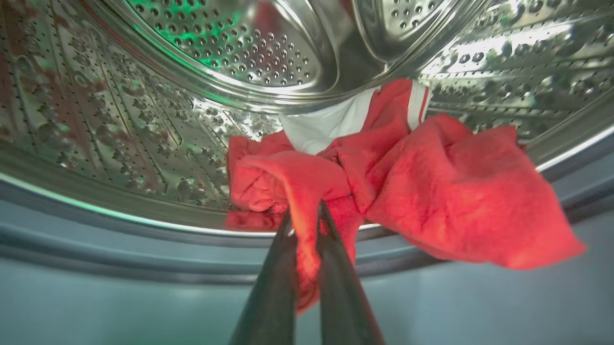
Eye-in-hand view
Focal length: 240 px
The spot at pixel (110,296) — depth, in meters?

0.115

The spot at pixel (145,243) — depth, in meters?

0.139

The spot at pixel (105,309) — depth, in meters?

0.111

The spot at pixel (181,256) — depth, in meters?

0.140

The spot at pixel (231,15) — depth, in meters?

0.293

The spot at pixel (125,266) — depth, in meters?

0.128

